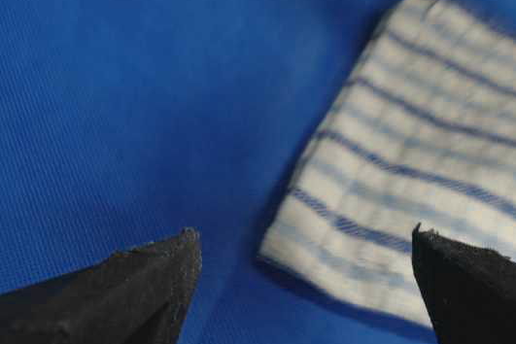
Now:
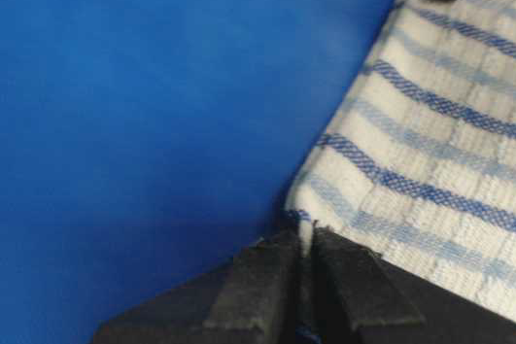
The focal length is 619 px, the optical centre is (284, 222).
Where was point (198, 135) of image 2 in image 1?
[169, 126]
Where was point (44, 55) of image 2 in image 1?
[51, 66]
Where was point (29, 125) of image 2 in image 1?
[39, 117]
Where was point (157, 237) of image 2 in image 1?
[136, 200]
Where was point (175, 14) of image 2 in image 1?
[152, 37]
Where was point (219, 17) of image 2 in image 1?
[186, 40]
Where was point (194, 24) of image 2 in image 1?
[167, 45]
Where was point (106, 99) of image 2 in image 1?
[99, 99]
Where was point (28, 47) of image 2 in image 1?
[39, 59]
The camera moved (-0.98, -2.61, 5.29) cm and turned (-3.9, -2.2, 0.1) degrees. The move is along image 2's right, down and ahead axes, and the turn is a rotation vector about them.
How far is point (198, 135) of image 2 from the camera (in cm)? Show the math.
Match in image 1: (169, 126)
Lens distortion: small
With the camera's turn undone = (169, 126) rotated by (3.9, 2.2, -0.1) degrees = (192, 83)
Shift in y = 83 - 135 = -52 px
Pixels from centre = 83 - 222 = -139 px
Depth = (focal length * move down - pixels from centre * move ahead) / shift = (619 * (-2.61) - (-139) * 5.29) / (-52) = (-1615.59 - (-735.31)) / (-52) = -880.28 / (-52) = 16.9 cm
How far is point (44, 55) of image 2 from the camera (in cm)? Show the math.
Match in image 1: (51, 66)
Lens distortion: small
With the camera's turn undone = (51, 66) rotated by (3.9, 2.2, -0.1) degrees = (73, 23)
Shift in y = 23 - 55 = -32 px
Pixels from centre = 23 - 222 = -199 px
Depth = (focal length * move down - pixels from centre * move ahead) / shift = (619 * (-2.61) - (-199) * 5.29) / (-32) = (-1615.59 - (-1052.71)) / (-32) = -562.88 / (-32) = 17.6 cm
